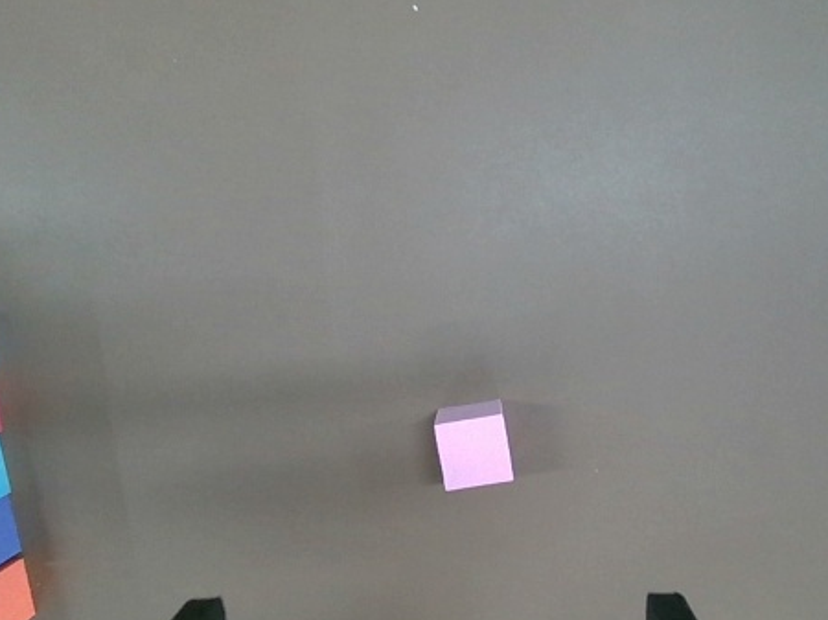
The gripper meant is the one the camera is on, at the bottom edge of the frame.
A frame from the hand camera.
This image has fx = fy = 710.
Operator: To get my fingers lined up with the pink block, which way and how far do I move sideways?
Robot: 0.005 m right
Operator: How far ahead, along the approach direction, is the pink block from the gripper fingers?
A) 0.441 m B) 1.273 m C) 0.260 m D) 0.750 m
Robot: A
